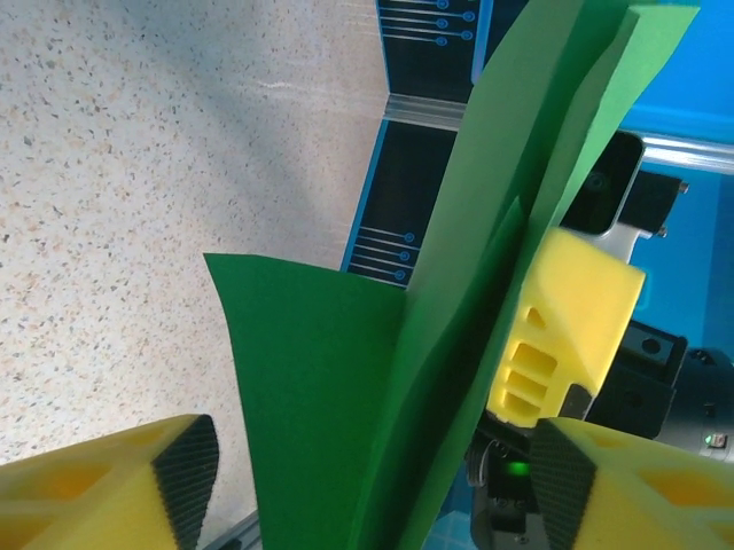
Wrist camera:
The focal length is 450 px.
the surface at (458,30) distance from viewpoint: 673 mm
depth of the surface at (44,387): 225 mm
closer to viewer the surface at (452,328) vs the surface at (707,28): The surface at (452,328)
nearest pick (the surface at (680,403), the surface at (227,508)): The surface at (680,403)
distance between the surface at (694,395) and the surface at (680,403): 7 mm
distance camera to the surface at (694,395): 204 mm
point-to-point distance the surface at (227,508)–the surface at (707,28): 822 mm
